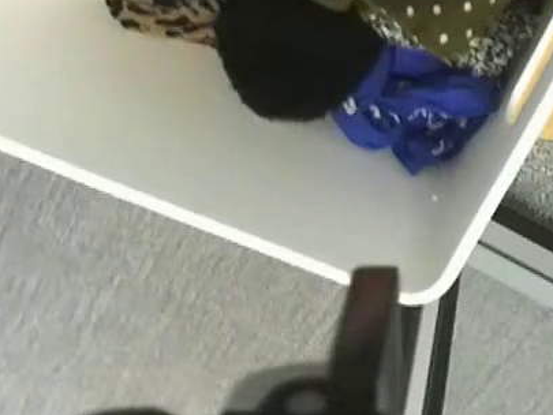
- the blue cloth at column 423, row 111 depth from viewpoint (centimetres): 58
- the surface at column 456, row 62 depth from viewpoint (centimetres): 53
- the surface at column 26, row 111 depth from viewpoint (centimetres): 55
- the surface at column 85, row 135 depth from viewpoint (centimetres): 55
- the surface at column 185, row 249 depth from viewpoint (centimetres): 182
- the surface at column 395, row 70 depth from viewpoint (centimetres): 57
